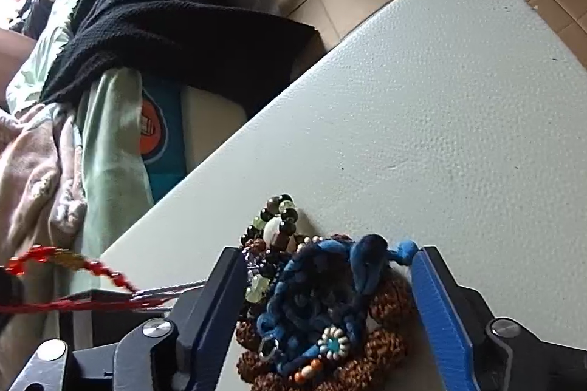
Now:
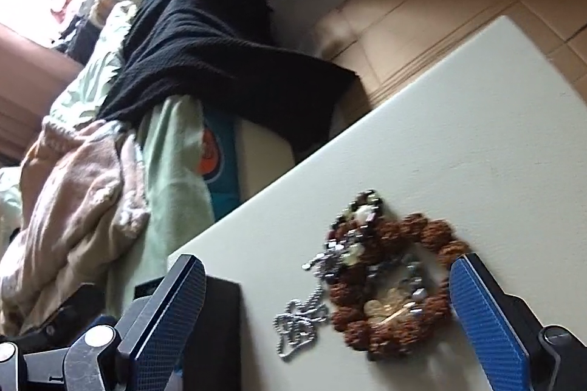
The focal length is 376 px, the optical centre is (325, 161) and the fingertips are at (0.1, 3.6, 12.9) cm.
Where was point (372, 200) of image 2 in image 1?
[283, 211]
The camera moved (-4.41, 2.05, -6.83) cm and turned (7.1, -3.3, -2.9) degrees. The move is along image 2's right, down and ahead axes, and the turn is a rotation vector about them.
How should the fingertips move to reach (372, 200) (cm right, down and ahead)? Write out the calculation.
Match in image 1: (283, 211)
Lens distortion: small
Without the rotation = (283, 211) rotated by (-7.1, 3.3, 2.9) degrees = (300, 257)
Shift in x = 300 - 372 = -72 px
Pixels from centre = 300 - 325 = -25 px
Depth = (focal length * move right - pixels from centre * move ahead) / shift = (376 * (-4.41) - (-25) * (-6.83)) / (-72) = (-1658.16 - 170.75) / (-72) = -1828.91 / (-72) = 25.4 cm
Right of the camera = (x - centre x) * depth / focal length = (372 - 325) * 25.4 / 376 = 3.2 cm
Down from the camera = (y - centre y) * depth / focal length = (200 - 161) * 25.4 / 376 = 2.6 cm
Offset = (right, down, depth) - fingertips = (3.2, 2.6, 25.4) - (0.1, 3.6, 12.9) = (3.1, -1.0, 12.5) cm
Would the fingertips close on that exact spot? no
